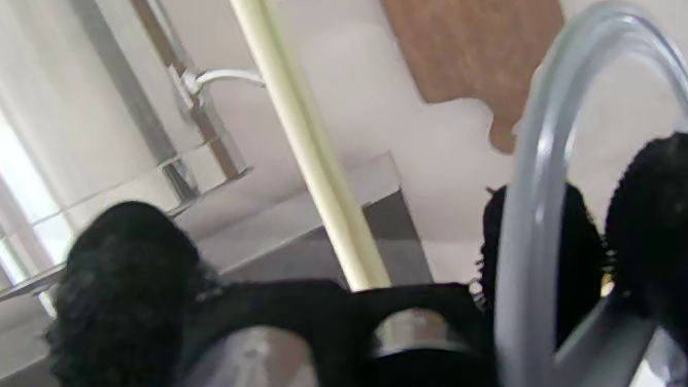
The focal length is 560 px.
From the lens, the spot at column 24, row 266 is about 0.455 m away.
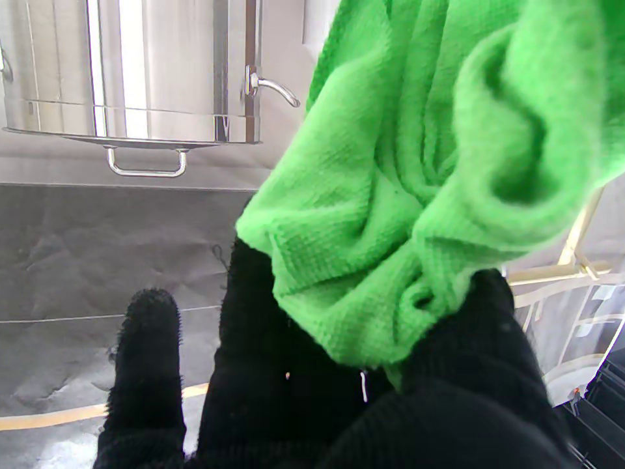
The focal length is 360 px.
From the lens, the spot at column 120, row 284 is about 0.476 m away.
